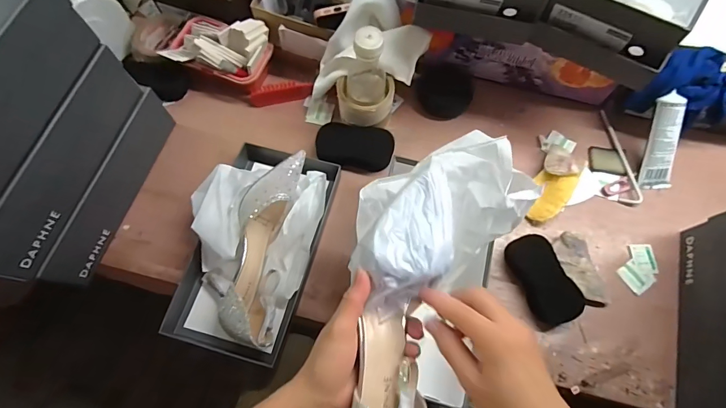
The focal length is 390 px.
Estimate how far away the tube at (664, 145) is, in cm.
59.7
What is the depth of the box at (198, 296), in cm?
55.5
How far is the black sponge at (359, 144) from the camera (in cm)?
63.6
